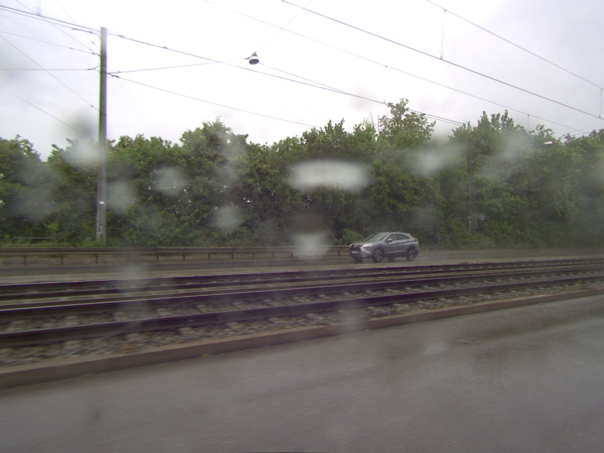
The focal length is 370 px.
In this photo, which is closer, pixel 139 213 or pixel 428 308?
pixel 428 308

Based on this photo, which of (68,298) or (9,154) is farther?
(9,154)

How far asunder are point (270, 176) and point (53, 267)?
15.1 meters

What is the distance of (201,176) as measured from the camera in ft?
84.9

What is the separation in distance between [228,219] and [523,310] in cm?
1925

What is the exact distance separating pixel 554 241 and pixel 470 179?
1790cm

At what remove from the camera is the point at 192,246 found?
22.6 meters

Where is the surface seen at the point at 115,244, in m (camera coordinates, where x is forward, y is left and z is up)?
(20.49, 10.49, -0.94)

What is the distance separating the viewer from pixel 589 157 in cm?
5273

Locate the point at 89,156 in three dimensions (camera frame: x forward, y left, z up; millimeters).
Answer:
(23585, 13788, 4363)

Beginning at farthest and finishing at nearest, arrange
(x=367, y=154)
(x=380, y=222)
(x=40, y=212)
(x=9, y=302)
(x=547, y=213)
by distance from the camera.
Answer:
1. (x=547, y=213)
2. (x=367, y=154)
3. (x=380, y=222)
4. (x=40, y=212)
5. (x=9, y=302)

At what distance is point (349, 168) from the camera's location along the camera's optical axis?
104 ft

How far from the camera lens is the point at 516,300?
7.80 m

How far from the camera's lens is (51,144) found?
26.6 metres

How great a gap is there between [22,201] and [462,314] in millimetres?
22826

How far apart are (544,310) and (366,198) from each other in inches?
992

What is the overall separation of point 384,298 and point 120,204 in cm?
1818

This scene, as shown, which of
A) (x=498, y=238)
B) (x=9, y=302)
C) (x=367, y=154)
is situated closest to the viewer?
(x=9, y=302)

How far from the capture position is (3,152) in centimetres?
2031

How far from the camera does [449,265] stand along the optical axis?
15.6 metres

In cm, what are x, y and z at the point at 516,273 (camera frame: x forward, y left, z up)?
(1263, -708, -150)

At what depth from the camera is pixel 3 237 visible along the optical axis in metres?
19.9

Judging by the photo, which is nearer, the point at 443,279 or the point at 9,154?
the point at 443,279
